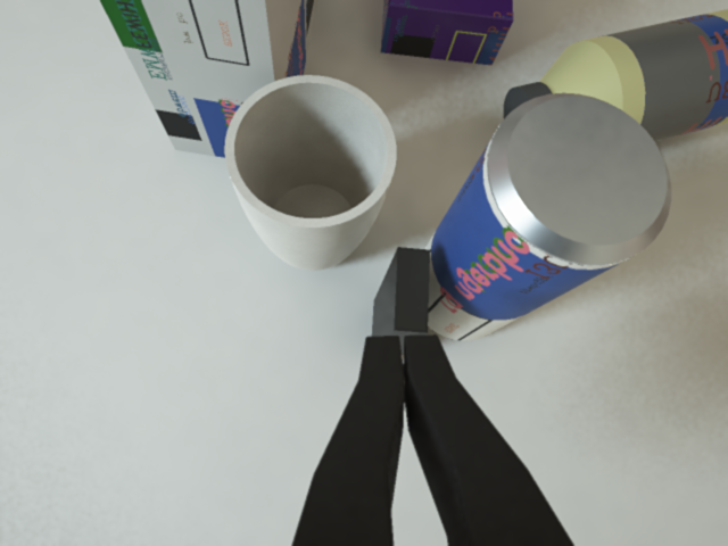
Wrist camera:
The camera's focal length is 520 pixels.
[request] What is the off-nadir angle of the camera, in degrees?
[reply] 17
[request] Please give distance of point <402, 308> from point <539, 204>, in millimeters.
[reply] 61
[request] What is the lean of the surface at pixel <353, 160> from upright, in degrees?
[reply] 6
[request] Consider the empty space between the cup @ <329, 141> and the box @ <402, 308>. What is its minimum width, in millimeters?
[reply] 19
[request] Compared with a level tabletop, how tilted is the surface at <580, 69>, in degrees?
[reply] 37
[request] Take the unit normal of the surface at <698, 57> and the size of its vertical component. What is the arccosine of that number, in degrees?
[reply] 13
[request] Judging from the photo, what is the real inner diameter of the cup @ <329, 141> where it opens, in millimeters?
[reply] 58
